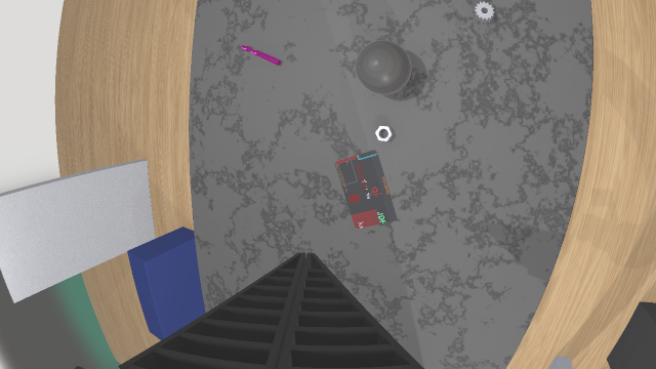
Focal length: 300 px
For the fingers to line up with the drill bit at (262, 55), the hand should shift 78 millimetres to the left.
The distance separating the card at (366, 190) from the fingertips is 235 millimetres.
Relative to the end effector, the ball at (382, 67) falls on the right.
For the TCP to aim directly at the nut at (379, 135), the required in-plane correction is 63 millimetres to the right and 37 millimetres up.
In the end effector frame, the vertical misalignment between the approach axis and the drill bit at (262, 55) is 139 millimetres up.
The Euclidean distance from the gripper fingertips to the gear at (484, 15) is 288 millimetres.
